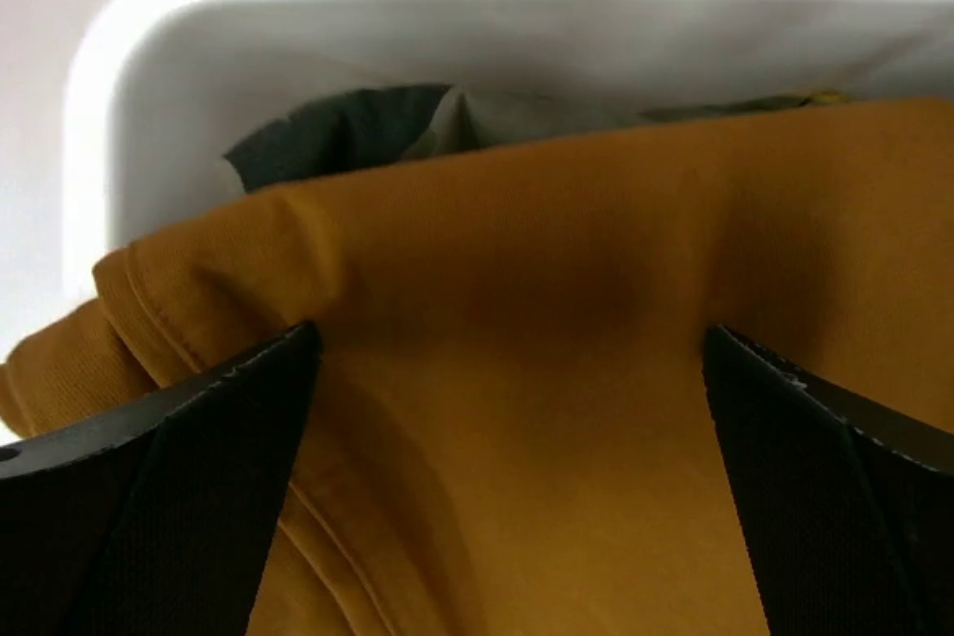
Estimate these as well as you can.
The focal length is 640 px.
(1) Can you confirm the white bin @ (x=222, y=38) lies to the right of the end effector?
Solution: no
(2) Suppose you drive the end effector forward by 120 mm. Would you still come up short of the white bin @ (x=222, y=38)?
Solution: no
